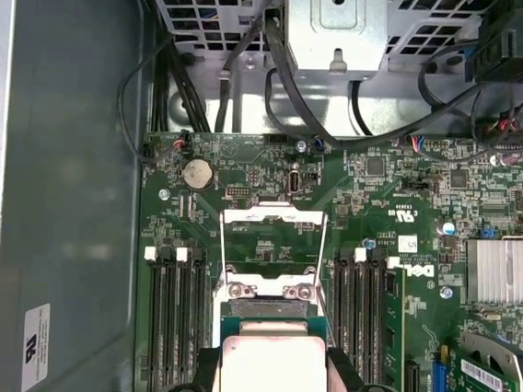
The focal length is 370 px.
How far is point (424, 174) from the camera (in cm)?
25.2
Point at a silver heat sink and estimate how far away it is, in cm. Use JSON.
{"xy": [505, 274], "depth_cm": 23.7}
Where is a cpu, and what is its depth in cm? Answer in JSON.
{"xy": [270, 379], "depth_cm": 14.6}
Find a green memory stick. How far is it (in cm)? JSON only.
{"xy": [394, 322], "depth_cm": 22.5}
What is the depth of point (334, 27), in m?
0.175
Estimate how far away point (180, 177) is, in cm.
24.9
